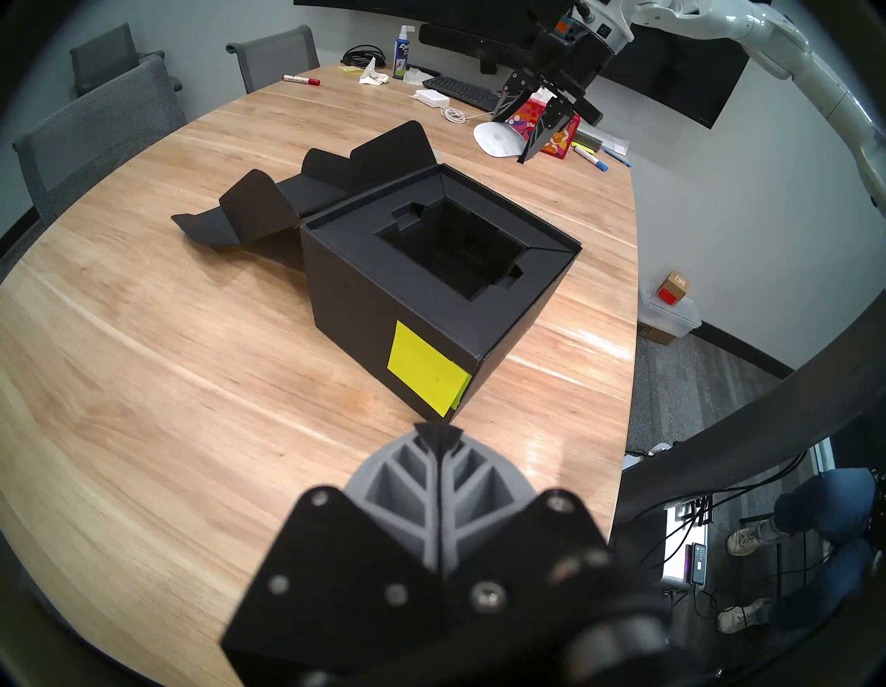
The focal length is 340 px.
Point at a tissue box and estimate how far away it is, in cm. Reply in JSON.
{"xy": [524, 120], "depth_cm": 87.5}
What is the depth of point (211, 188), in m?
0.552
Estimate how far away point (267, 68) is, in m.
0.928
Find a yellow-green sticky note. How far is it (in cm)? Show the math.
Position in the image: (423, 368)
Opposite edges: (391, 346), (460, 398)
Apparent size = √((460 − 391)² + (398 − 346)²) = 86 px
True size ≈ 8.4 cm
Distance = focal length × true size / apparent size = 340 × 8.4 / 86 = 33.2 cm
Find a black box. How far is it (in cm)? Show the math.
Position in the image: (429, 251)
Opposite edges: (350, 354), (488, 188)
Apparent size = √((488 − 350)² + (354 − 188)²) = 216 px
True size ≈ 26.6 cm
Distance = focal length × true size / apparent size = 340 × 26.6 / 216 = 41.9 cm
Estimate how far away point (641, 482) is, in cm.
70.2
